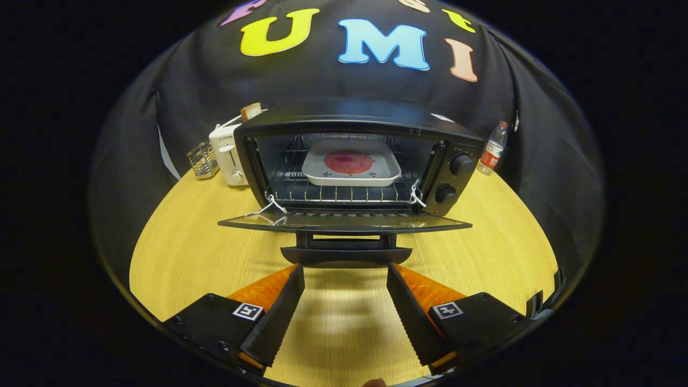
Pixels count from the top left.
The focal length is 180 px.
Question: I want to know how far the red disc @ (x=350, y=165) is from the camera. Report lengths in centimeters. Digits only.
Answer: 27.3

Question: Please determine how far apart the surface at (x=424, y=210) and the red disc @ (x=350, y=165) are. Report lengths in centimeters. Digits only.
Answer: 13.8

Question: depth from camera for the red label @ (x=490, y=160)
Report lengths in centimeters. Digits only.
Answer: 37.0

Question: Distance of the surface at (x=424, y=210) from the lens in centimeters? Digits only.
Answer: 23.6

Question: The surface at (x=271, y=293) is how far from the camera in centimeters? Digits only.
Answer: 9.1

